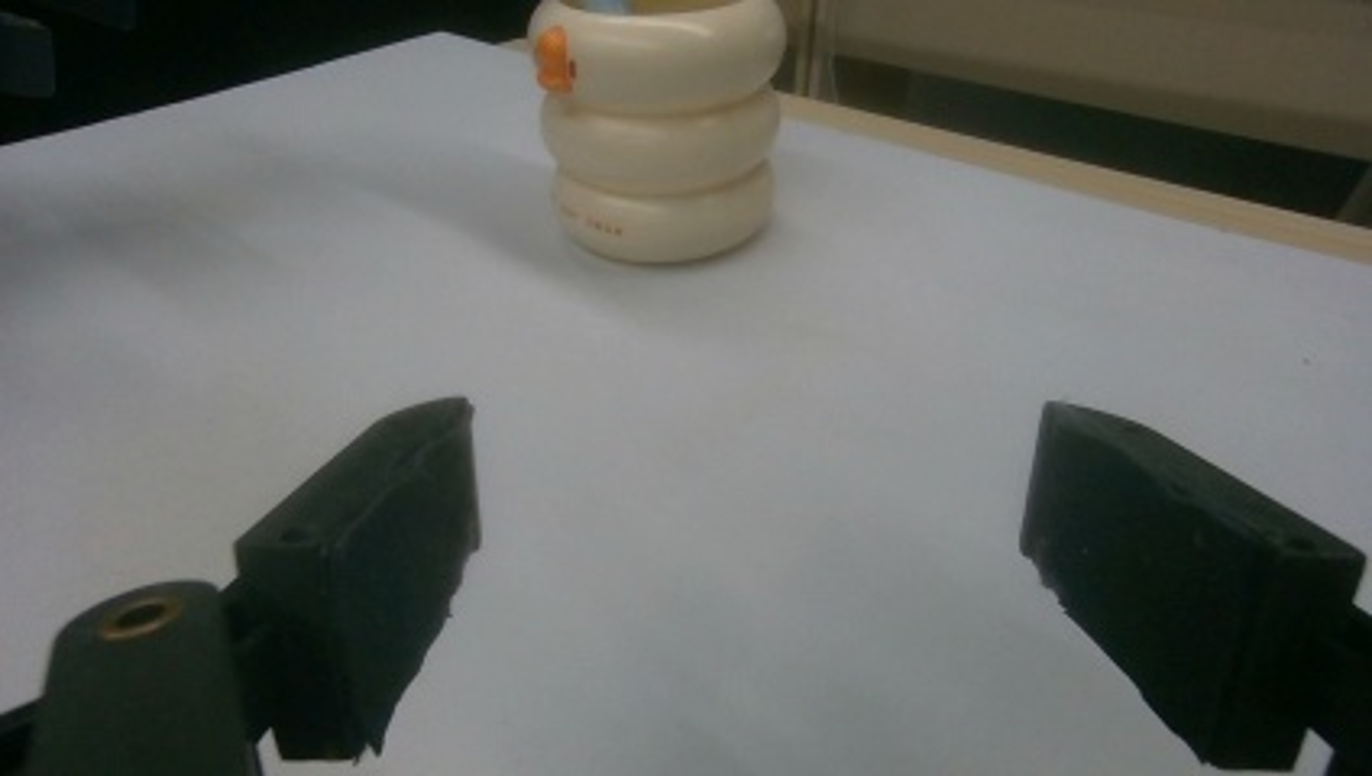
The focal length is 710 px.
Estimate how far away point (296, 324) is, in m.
0.28
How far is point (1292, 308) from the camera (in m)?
0.28
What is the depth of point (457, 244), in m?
0.33
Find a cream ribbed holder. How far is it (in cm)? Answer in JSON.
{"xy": [655, 72], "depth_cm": 25.4}
